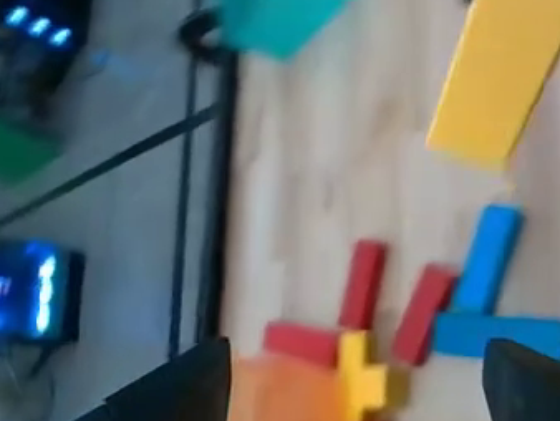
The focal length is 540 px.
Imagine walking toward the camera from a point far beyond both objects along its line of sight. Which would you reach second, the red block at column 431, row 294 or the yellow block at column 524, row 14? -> the yellow block
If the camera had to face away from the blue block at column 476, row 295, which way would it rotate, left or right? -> left
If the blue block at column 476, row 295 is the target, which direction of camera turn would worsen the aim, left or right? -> left
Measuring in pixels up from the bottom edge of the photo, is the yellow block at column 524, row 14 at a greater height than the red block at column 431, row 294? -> yes
